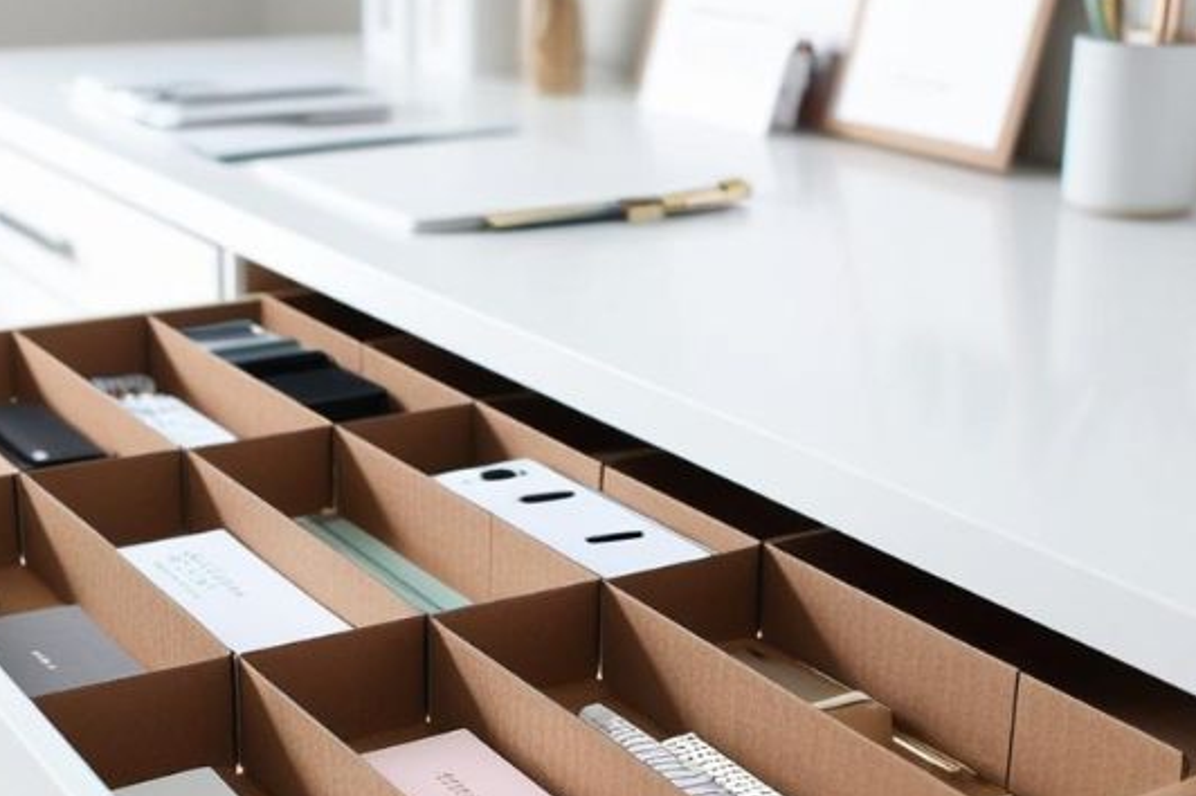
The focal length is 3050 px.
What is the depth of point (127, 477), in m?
1.349
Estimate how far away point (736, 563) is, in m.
1.223
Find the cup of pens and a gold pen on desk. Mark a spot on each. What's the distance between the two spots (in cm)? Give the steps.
Cup of pens: pixel (1147, 68), depth ≈ 153.5 cm
Gold pen on desk: pixel (628, 207), depth ≈ 154.7 cm
Difference in the image plane ≈ 26.9 cm
Depth difference = 154.7 - 153.5 = 1.2 cm
Distance = √(difference in the image plane² + depth difference²) = √(26.9² + 1.2²) = 26.9 cm
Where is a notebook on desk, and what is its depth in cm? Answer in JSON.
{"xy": [486, 181], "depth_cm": 163.8}
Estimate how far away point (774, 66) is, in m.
1.822
